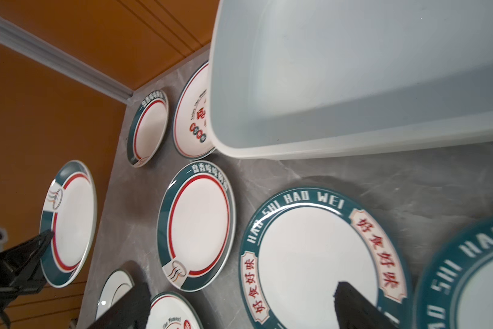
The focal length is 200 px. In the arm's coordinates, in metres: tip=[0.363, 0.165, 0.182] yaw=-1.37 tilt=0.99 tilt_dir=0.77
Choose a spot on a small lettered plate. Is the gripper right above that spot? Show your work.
Small lettered plate: pixel (476, 302)
Going straight down, the gripper lands at: (335, 266)
Offset right in the picture ≈ 0.097 m
Offset up in the picture ≈ -0.019 m
Picture right, in the arm's axes = (cos(yaw), sin(yaw)) = (cos(-1.37), sin(-1.37)) = (0.199, -0.980)
Picture up, in the arm's axes = (-sin(yaw), cos(yaw)) = (0.980, 0.199)
Move = offset right · picture right + offset up · picture up = 0.097 · (0.199, -0.980) + (-0.019) · (0.980, 0.199) = (0.001, -0.099) m
Goal = tip + move = (0.363, 0.165) + (0.001, -0.099) = (0.364, 0.066) m
Distance to move = √(0.001² + (-0.099)²) = 0.099 m
Lined up (within 0.02 m)? 0.099 ≥ 0.02, so no
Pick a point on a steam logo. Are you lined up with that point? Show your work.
Steam logo: pixel (178, 271)
Going straight down, the gripper lands at: (335, 266)
Offset right in the picture ≈ -0.257 m
Offset up in the picture ≈ -0.018 m
Picture right, in the arm's axes = (cos(yaw), sin(yaw)) = (cos(-1.37), sin(-1.37)) = (0.199, -0.980)
Picture up, in the arm's axes = (-sin(yaw), cos(yaw)) = (0.980, 0.199)
Move = offset right · picture right + offset up · picture up = -0.257 · (0.199, -0.980) + (-0.018) · (0.980, 0.199) = (-0.069, 0.248) m
Goal = tip + move = (0.363, 0.165) + (-0.069, 0.248) = (0.294, 0.413) m
Distance to move = √((-0.069)² + 0.248²) = 0.257 m
Lined up (within 0.02 m)? 0.257 ≥ 0.02, so no
